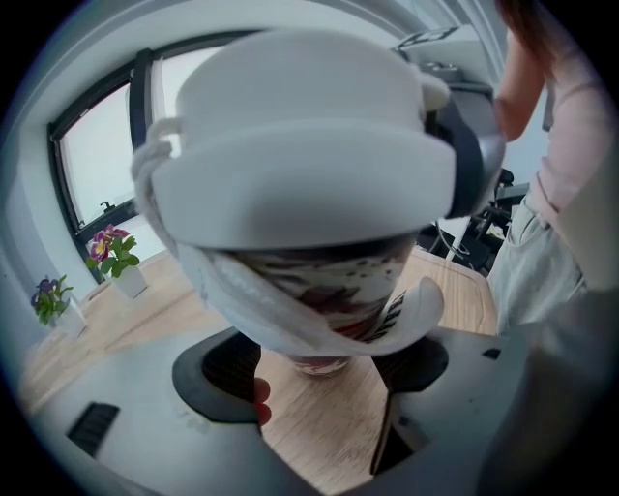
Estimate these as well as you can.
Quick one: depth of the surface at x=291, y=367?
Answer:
12.8 cm
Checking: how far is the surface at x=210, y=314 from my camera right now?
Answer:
17.6 cm
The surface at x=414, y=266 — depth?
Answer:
23.9 cm
